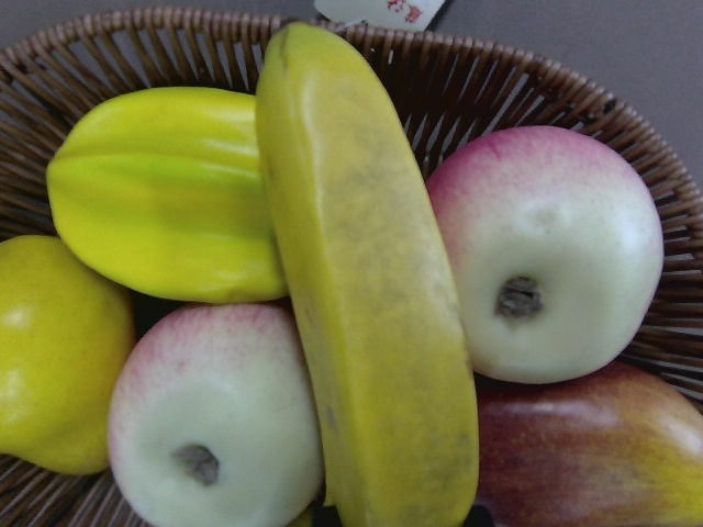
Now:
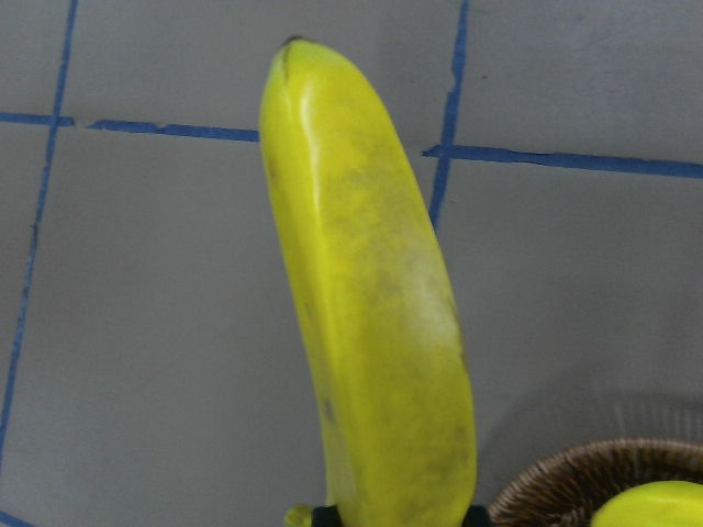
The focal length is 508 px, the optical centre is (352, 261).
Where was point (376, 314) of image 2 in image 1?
moved
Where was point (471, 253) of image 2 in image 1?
out of view
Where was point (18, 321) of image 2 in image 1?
out of view
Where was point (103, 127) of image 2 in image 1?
out of view
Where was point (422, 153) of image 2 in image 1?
out of view
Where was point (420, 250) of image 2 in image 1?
moved
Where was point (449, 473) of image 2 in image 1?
moved
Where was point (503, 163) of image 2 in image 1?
out of view
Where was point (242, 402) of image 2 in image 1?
out of view
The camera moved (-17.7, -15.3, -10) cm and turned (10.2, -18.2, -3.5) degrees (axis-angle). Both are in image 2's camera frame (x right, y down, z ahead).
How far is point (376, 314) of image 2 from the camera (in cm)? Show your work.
Match in image 1: it moved, so can't triangulate
Depth by eye ~ 12.0 cm
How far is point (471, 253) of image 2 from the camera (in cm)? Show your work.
Match in image 1: out of view, so can't triangulate
Depth by eye ~ 37.4 cm
